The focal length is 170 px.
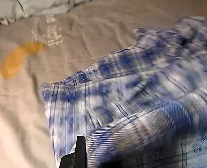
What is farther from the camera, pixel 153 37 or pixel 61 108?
pixel 153 37

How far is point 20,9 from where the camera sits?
1.676 feet

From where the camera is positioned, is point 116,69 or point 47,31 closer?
point 116,69

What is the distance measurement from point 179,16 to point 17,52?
1.509 ft

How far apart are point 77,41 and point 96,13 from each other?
14.3cm

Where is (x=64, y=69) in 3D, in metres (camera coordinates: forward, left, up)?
(0.333, 0.078, 0.029)

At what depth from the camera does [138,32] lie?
0.351 meters

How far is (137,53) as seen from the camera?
0.990ft

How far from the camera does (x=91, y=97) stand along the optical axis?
0.250 m

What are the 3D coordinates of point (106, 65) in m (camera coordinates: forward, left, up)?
(0.296, -0.006, 0.033)

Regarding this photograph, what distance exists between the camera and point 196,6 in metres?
0.451

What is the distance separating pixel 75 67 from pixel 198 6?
1.511 ft

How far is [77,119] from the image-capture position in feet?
0.707

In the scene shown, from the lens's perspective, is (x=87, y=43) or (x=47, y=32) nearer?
(x=87, y=43)

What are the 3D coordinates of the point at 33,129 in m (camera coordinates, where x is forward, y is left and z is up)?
(0.239, 0.110, -0.071)

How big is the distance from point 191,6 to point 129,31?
0.863 ft

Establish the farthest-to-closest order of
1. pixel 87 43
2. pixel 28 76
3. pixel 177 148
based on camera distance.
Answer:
pixel 87 43, pixel 28 76, pixel 177 148

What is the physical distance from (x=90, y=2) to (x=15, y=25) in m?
0.279

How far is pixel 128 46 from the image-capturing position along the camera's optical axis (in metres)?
0.367

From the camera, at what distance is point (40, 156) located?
0.208 metres

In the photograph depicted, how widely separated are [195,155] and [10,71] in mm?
393

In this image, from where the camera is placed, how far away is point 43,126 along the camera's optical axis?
242 mm

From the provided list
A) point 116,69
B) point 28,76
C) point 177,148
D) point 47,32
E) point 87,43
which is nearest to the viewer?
point 177,148
